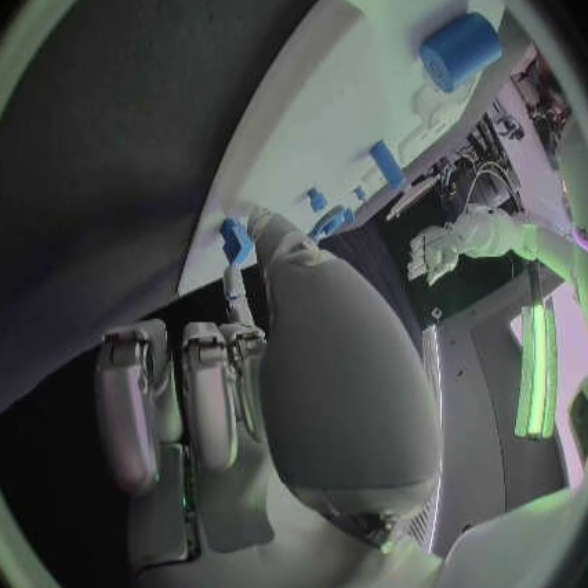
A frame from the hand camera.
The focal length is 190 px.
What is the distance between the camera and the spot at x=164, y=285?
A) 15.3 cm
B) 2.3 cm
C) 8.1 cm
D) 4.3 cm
A
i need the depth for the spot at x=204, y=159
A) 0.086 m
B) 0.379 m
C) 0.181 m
A
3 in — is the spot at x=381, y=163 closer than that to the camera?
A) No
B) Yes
A
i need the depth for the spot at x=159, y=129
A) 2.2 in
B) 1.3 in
A
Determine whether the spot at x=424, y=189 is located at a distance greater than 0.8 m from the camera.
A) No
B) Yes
B
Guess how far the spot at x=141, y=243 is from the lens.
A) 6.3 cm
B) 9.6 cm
B
